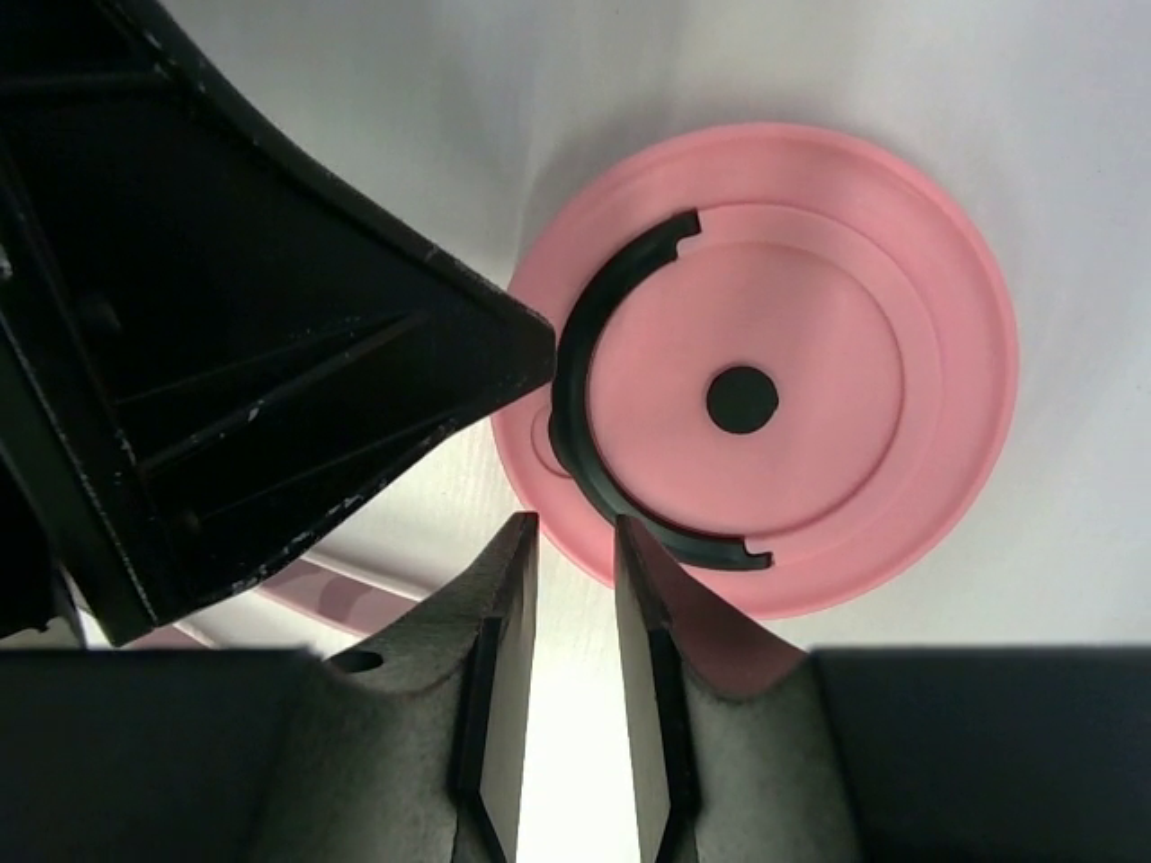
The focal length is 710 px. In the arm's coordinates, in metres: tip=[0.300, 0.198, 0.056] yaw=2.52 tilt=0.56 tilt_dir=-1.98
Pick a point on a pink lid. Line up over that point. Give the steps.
Pink lid: pixel (801, 385)
Going straight down, the gripper lands at: (592, 475)
Gap right in the image ≈ 0.051 m
Gap up in the image ≈ 0.024 m
Image right, in the arm's axes = (cos(yaw), sin(yaw)) = (cos(2.52), sin(2.52)) = (-0.813, 0.582)
Image up, in the arm's axes = (-sin(yaw), cos(yaw)) = (-0.582, -0.813)
Move = gap right · image right + gap up · image up = 0.051 · (-0.813, 0.582) + 0.024 · (-0.582, -0.813) = (-0.055, 0.010) m
New position = tip + move = (0.300, 0.198) + (-0.055, 0.010) = (0.245, 0.208) m
Distance to move = √((-0.055)² + 0.010²) = 0.056 m
Lined up to begin with (within 0.02 m)? 0.056 ≥ 0.02, so no
